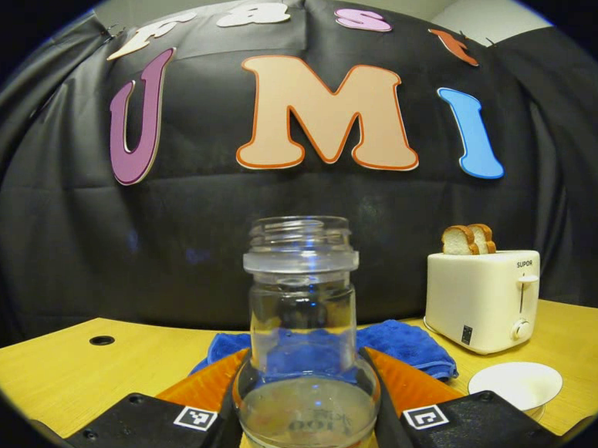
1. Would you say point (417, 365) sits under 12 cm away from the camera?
No
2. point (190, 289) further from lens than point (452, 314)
Yes
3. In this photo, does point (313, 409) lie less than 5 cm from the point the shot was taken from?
No
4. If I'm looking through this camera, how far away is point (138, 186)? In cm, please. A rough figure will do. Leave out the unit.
43
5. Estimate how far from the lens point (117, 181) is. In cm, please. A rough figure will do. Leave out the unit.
43
